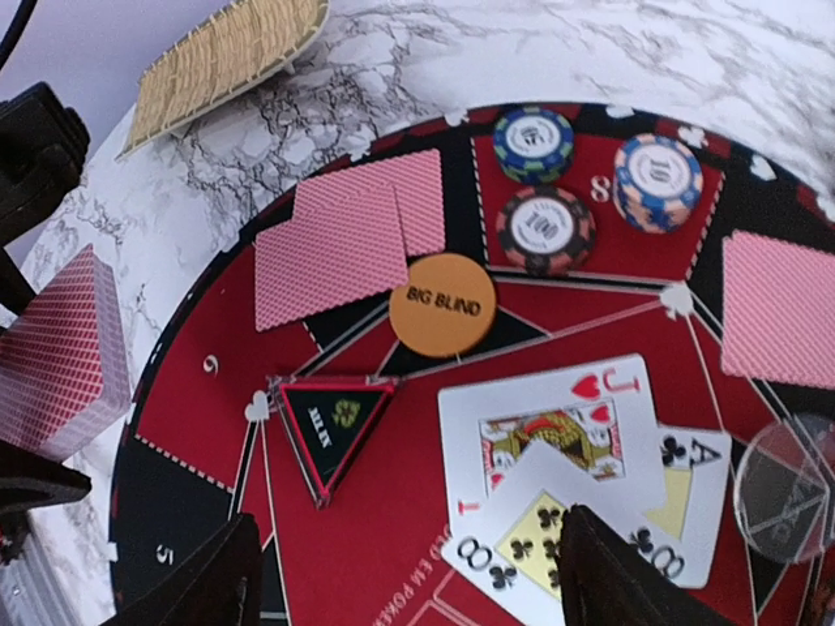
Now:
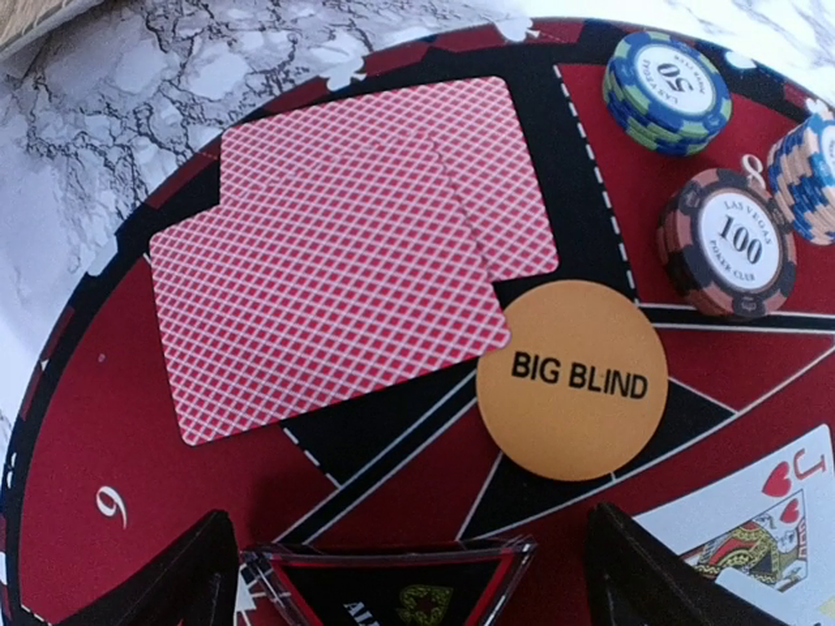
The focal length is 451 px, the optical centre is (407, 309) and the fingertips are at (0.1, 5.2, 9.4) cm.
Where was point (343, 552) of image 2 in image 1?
[314, 382]
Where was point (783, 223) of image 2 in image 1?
[582, 215]
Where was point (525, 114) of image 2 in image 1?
[446, 169]
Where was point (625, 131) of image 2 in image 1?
[503, 172]
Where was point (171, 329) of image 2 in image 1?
[260, 277]
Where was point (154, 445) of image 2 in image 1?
[241, 334]
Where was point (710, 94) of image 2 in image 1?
[556, 142]
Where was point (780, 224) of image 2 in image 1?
[578, 216]
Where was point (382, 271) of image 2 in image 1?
[358, 250]
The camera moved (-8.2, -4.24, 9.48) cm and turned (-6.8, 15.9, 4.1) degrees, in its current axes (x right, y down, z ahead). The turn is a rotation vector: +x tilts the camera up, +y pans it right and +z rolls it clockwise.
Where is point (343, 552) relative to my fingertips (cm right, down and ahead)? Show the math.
In image 1: (314, 382)
Lens distortion: too large to triangulate
Depth by eye: about 9.6 cm
Right of the camera: about -1.5 cm
Down from the camera: about 5.8 cm
From the fingertips = (right, down, depth) - fingertips = (-1.5, 5.8, 9.6) - (0.1, 5.2, 9.4) = (-1.6, 0.6, 0.2) cm
Between the fingers? yes
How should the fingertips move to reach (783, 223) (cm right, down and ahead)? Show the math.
In image 1: (582, 215)
Lens distortion: too large to triangulate
Depth by eye: about 9.0 cm
Right of the camera: about 10.1 cm
Down from the camera: about -2.3 cm
From the fingertips = (right, down, depth) - fingertips = (10.1, -2.3, 9.0) - (0.1, 5.2, 9.4) = (10.0, -7.5, -0.4) cm
Between the fingers? no
